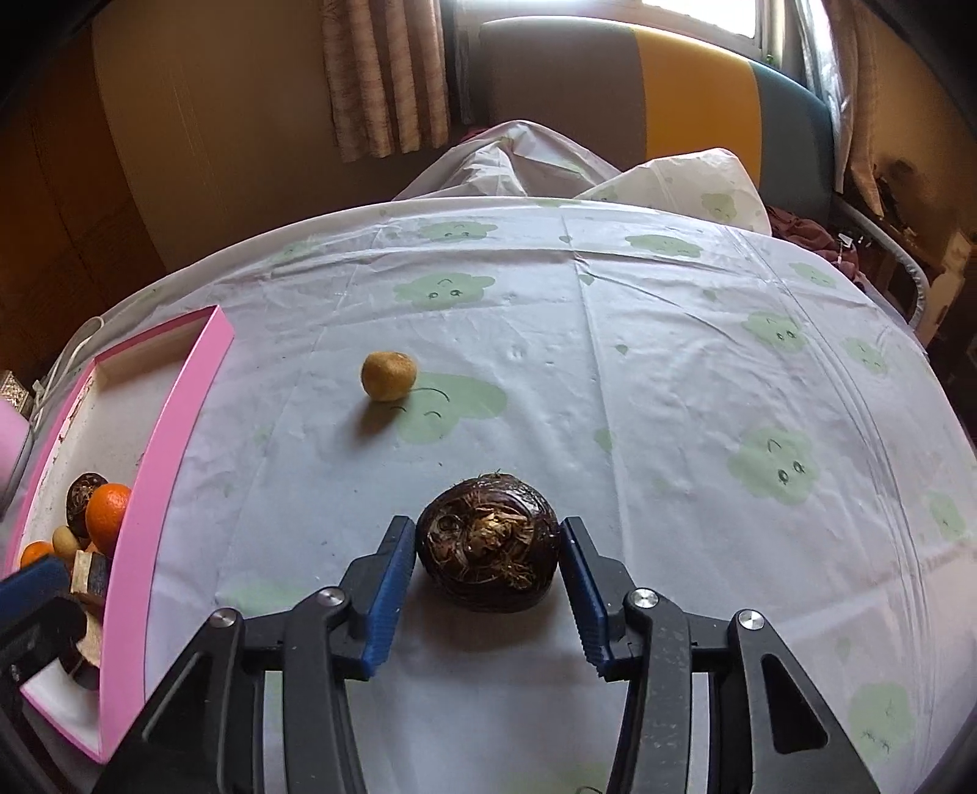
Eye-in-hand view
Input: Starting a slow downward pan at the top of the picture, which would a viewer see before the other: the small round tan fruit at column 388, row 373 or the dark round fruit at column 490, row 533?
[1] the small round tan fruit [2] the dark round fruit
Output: [1]
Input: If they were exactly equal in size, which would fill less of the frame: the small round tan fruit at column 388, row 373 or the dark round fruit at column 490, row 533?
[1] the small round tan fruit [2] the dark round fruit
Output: [1]
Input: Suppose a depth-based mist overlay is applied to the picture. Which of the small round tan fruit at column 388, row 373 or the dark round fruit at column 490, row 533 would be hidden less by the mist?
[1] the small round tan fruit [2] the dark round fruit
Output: [2]
